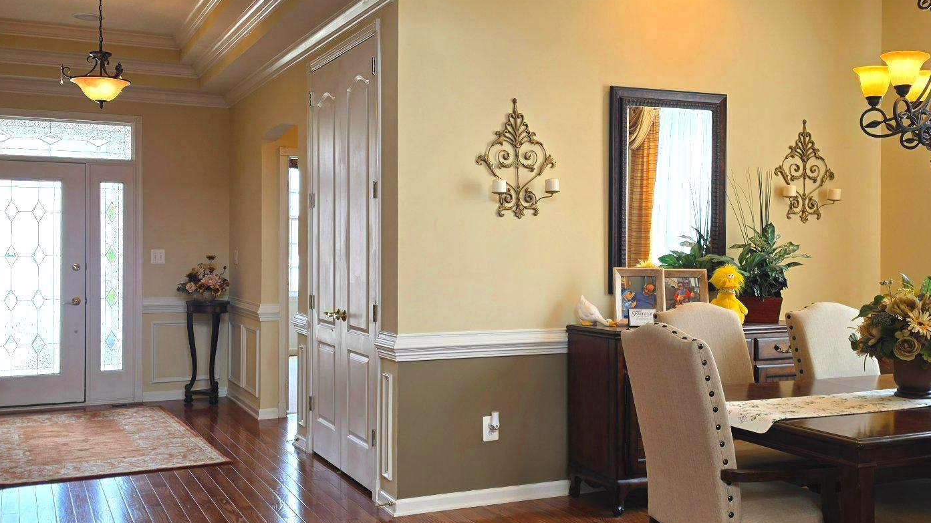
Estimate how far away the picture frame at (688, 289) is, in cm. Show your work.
Edge pixels: (663, 289), (708, 289)
True size ~ 25.7 cm
Size in pixels = 708 - 663 = 45 px
Focal length ~ 910 px
Depth = focal length * true size / size in pixels = 910 * 25.7 / 45 = 519.7 cm
